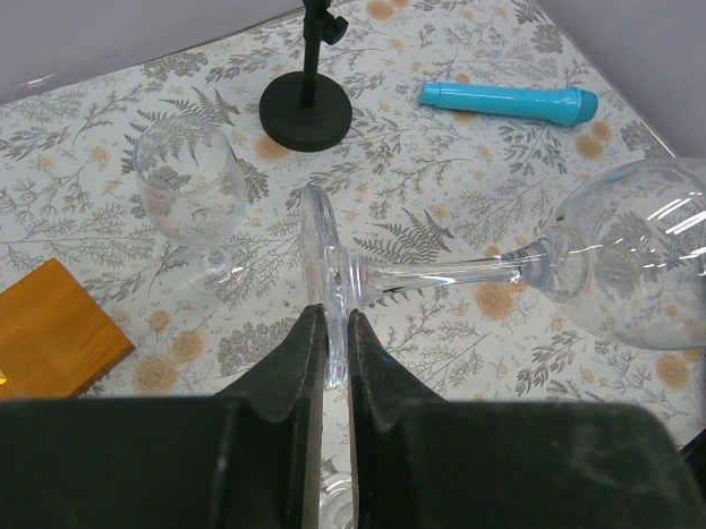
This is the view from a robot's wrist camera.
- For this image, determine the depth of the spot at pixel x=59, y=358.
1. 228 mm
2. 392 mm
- 2.
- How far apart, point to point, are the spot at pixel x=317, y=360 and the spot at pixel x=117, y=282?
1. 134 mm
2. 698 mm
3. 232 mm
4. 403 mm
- 4.
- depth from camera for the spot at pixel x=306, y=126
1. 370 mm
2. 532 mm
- 2.
